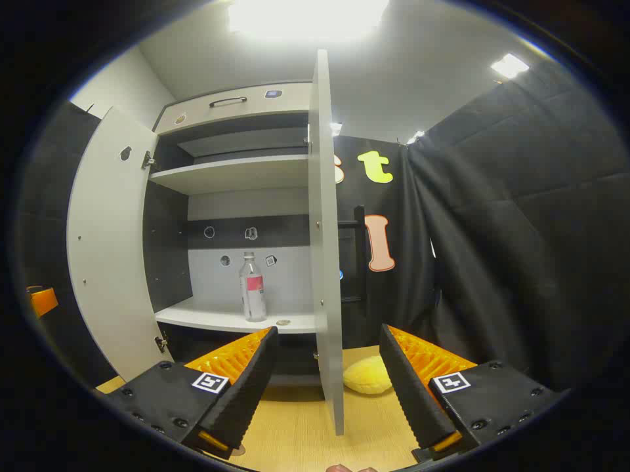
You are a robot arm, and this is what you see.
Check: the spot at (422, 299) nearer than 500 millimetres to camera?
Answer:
no
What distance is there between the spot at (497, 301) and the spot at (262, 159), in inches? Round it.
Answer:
38 inches
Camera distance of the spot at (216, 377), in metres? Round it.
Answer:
0.06 metres
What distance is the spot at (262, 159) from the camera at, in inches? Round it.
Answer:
17 inches
